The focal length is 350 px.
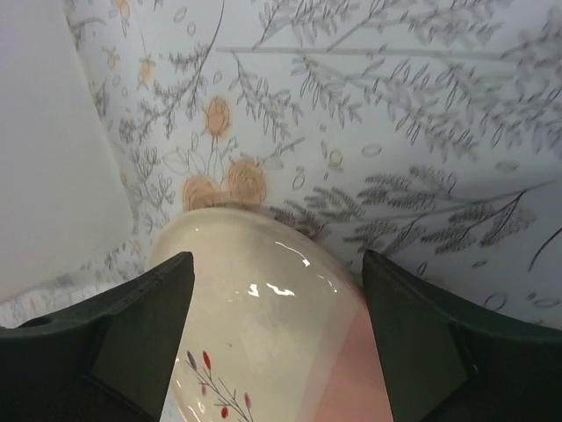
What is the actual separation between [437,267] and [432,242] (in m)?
0.011

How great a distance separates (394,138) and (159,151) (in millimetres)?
154

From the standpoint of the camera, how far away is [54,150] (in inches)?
8.45

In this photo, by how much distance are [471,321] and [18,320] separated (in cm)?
74.2

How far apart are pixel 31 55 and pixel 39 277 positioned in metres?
0.138

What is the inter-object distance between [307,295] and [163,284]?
0.259ft

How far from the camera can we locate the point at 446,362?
7.4cm

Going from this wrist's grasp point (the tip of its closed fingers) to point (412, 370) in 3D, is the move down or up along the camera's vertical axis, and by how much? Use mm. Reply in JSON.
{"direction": "down", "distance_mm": 23}

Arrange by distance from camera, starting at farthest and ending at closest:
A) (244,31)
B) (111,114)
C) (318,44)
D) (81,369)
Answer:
(111,114) > (244,31) > (318,44) > (81,369)

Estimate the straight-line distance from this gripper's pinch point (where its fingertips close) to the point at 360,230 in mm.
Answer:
38

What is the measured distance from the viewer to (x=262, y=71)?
161 mm

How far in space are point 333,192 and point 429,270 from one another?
51 millimetres

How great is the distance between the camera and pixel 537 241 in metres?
0.113

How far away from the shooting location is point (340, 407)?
17.5 cm

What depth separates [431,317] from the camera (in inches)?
3.22

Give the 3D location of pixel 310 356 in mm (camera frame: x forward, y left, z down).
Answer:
(178, -15, 73)

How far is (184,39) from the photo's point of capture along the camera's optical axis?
18.5 cm

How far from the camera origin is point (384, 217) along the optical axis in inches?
5.63

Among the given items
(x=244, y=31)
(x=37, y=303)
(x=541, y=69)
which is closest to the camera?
(x=541, y=69)

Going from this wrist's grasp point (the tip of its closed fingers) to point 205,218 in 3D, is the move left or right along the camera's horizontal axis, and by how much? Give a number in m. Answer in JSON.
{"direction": "left", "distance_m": 0.042}

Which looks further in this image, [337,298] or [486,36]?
[337,298]

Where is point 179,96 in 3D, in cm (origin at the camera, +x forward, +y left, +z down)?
(19.9, 5.9, -6.9)

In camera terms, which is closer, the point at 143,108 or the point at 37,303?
the point at 143,108

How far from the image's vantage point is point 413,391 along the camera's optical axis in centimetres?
9.3

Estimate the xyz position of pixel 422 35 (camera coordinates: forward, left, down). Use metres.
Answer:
(0.118, -0.049, -0.062)

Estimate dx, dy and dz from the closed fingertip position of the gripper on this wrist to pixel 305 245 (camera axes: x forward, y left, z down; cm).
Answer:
(1.4, -1.3, -0.5)

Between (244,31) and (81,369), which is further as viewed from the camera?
(244,31)
